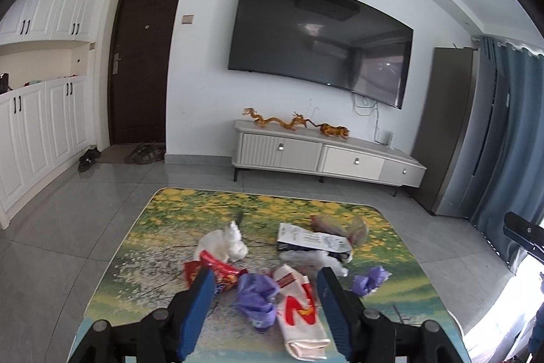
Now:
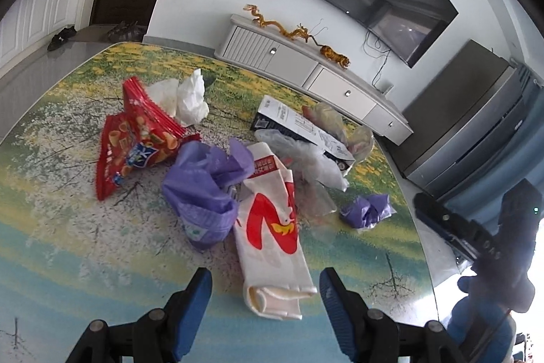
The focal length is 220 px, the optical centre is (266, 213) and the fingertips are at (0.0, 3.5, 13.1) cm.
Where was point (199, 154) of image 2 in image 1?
[249, 281]
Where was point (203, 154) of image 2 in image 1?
[252, 281]
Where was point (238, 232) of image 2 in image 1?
[279, 319]
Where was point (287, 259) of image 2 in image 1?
[310, 327]
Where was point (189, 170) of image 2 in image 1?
[247, 294]
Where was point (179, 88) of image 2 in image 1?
[224, 238]
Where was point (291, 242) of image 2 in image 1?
[312, 318]
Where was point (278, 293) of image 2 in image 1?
[306, 345]
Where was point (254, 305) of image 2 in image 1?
[294, 353]
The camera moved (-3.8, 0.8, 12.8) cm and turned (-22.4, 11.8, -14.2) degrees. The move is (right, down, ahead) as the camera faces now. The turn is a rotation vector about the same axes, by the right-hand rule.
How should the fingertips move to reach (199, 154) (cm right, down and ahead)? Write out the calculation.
In image 1: (249, 281)
Lens distortion: too large to triangulate
Estimated depth ≈ 15.4 cm
Right of the camera ≈ -5.0 cm
Down from the camera ≈ -4.4 cm
Offset = (right, down, depth) - fingertips = (-5.0, -4.4, 15.4) - (0.0, 3.5, 13.1) = (-5.0, -7.9, 2.3) cm
Between the fingers? no
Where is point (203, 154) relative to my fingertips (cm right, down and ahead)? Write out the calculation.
In image 1: (252, 281)
Lens distortion: too large to triangulate
Estimated depth ≈ 15.5 cm
Right of the camera ≈ -4.7 cm
Down from the camera ≈ -4.4 cm
Offset = (right, down, depth) - fingertips = (-4.7, -4.4, 15.5) - (0.0, 3.5, 13.1) = (-4.7, -7.9, 2.4) cm
Between the fingers? no
